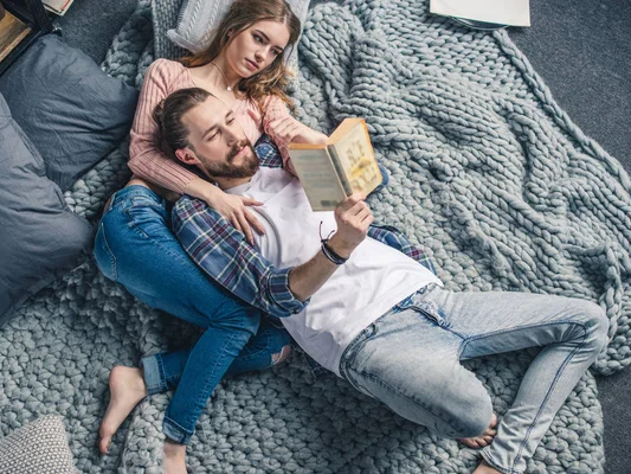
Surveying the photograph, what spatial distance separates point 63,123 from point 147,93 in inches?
10.5

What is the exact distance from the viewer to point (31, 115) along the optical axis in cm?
188

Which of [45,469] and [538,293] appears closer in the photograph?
[45,469]

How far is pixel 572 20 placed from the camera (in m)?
2.25

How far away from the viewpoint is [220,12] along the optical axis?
202 centimetres

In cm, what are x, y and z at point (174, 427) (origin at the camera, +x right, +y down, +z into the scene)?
(-37, 50, 172)

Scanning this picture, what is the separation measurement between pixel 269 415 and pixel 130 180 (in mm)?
766

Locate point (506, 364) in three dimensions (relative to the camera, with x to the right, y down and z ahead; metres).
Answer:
(0.54, 0.36, 1.86)

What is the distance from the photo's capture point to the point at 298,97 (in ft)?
6.84

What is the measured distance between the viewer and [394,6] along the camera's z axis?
2.19 meters

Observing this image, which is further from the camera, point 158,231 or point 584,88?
point 584,88

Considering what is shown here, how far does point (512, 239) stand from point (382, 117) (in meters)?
0.53

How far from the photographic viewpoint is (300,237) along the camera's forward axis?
5.67ft

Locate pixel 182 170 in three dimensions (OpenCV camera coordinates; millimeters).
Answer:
(-361, -182, 1783)

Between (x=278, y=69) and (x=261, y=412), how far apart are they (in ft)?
3.35

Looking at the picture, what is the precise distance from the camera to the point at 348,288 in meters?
1.71

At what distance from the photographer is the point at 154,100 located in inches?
73.4

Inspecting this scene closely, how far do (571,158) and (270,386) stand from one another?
114 cm

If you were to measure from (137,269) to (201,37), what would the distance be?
77 cm

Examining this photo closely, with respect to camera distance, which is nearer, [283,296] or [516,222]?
[283,296]

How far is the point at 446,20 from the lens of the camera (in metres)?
2.19
